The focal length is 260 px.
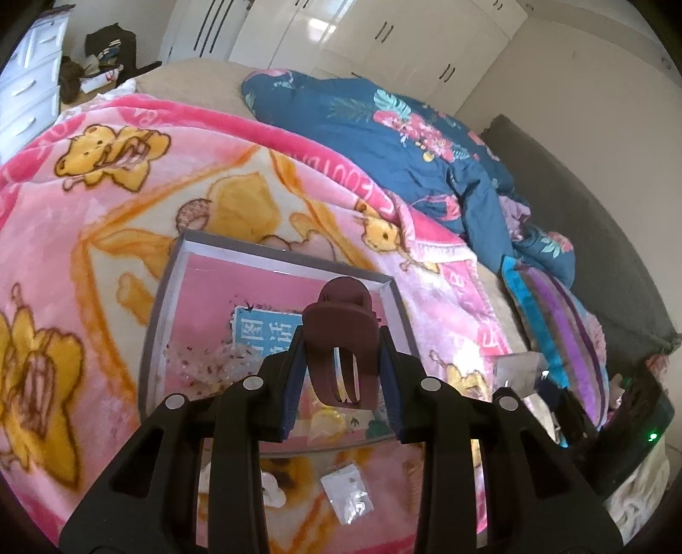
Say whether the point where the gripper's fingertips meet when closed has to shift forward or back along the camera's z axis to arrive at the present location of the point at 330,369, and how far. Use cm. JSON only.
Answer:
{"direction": "back", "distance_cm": 2.0}

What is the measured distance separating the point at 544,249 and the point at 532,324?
1.027 feet

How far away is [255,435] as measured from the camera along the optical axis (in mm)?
60

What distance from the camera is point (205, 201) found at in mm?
345

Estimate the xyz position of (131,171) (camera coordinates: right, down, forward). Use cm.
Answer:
(-33.0, -15.7, 29.3)

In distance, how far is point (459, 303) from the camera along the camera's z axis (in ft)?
1.62

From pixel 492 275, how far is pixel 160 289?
2.611 feet

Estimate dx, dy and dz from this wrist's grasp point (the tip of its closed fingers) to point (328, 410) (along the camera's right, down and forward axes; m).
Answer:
(-0.012, 0.106, 0.108)

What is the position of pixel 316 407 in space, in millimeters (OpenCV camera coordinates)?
(-25, 136, 237)

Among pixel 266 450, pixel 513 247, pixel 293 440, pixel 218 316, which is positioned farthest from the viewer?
pixel 513 247

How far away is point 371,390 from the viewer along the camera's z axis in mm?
114

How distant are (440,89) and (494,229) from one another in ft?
7.94

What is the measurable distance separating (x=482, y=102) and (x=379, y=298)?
2853 mm

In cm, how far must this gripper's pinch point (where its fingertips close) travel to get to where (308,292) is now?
21.6

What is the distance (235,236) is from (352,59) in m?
2.46

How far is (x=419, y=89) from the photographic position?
7.036ft

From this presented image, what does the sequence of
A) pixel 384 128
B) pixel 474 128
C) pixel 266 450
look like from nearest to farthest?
1. pixel 266 450
2. pixel 384 128
3. pixel 474 128

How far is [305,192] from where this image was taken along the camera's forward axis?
472 millimetres

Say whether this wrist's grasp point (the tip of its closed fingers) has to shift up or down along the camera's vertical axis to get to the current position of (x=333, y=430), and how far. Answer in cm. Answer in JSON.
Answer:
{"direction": "down", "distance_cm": 12.4}

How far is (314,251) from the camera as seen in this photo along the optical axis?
39.7 cm

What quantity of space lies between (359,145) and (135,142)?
44.8cm

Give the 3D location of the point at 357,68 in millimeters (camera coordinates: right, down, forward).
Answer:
(161, -1919, 1936)

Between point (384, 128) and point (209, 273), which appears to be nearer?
point (209, 273)

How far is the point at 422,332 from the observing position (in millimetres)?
396

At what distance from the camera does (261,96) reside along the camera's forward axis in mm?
603

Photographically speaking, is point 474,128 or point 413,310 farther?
point 474,128

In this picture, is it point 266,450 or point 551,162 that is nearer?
point 266,450
